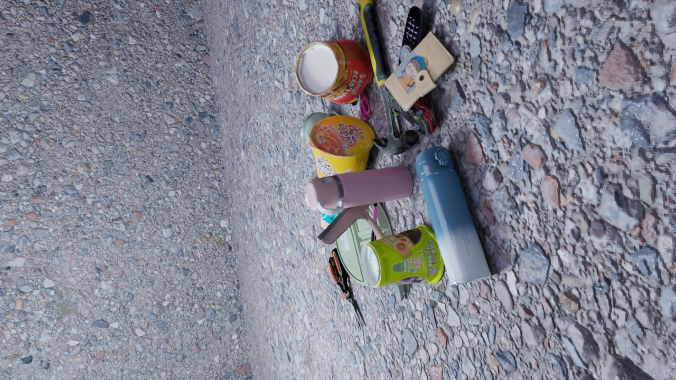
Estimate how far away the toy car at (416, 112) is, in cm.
83.5
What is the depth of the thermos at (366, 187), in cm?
90.4
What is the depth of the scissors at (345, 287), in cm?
130.4
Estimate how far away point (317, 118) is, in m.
1.163
